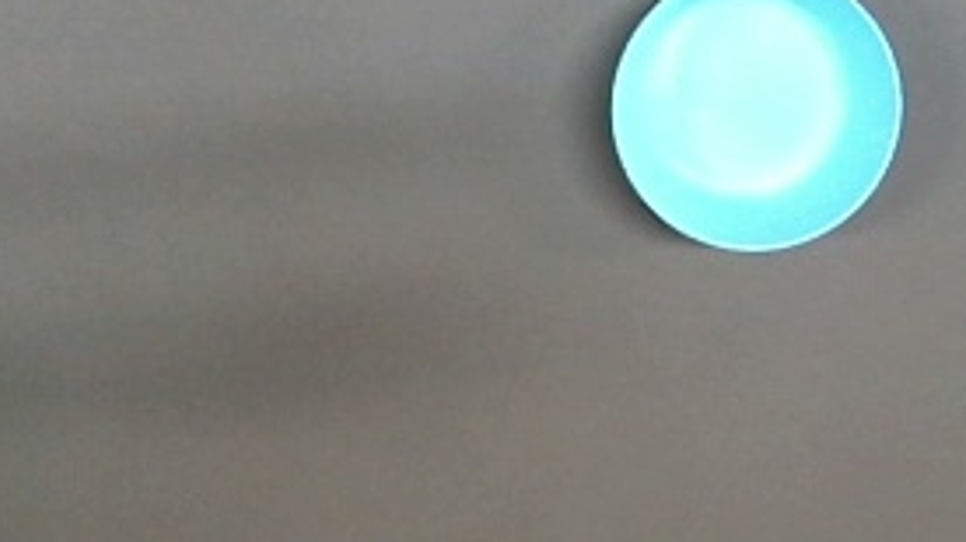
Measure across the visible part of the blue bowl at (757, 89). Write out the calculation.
Physical size ≈ 12.2 cm
Edges: (614, 108), (901, 108)
Apparent size = 901 − 614 = 287 px
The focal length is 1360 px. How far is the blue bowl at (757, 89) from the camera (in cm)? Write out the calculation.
Distance from the camera = focal length × physical size ÷ apparent size = 1360 × 12.2 ÷ 287 = 57.8 cm
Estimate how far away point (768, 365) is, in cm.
61.9
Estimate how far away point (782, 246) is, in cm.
58.1
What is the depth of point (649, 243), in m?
0.61
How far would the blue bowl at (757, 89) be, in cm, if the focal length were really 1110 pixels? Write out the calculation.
Distance from the camera = focal length × physical size ÷ apparent size = 1110 × 12.2 ÷ 287 = 47.2 cm
